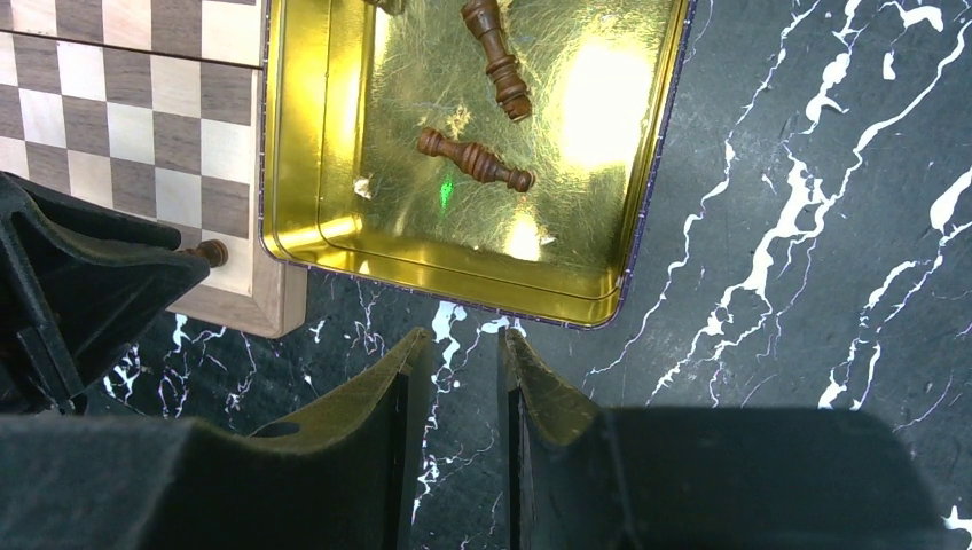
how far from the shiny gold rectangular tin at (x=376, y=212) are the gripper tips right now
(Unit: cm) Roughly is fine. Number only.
14
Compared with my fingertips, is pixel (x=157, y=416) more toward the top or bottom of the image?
bottom
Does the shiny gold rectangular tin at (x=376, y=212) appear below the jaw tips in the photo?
no
